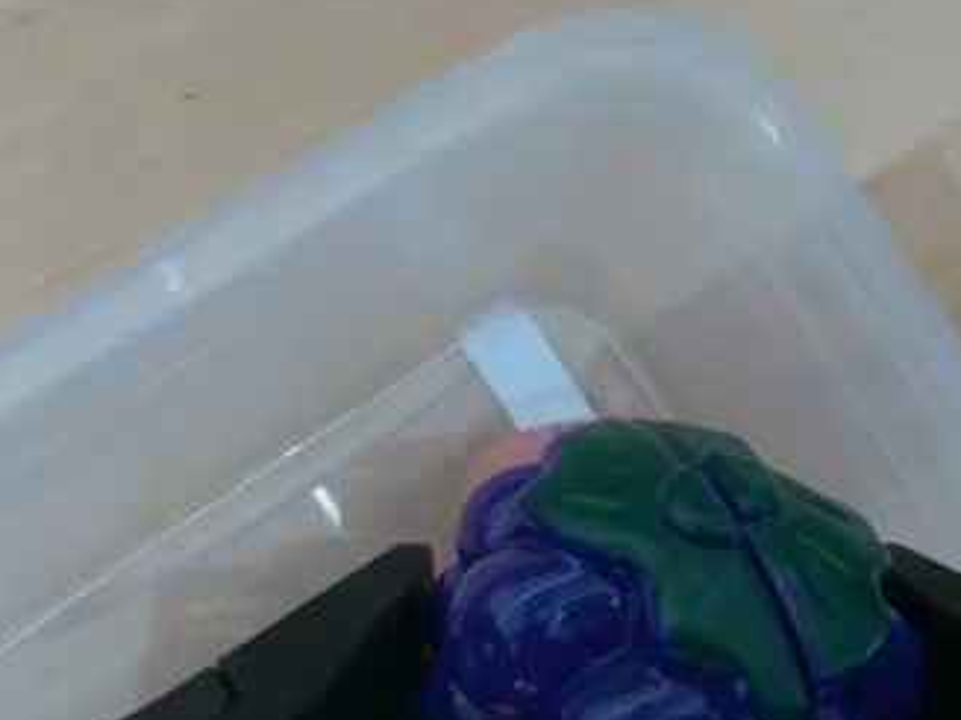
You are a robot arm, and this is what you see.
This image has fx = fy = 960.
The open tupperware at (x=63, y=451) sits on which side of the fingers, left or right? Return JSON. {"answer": "left"}
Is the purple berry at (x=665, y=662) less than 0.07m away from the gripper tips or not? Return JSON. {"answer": true}
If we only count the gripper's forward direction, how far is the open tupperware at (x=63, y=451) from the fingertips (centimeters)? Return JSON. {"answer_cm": 3.8}
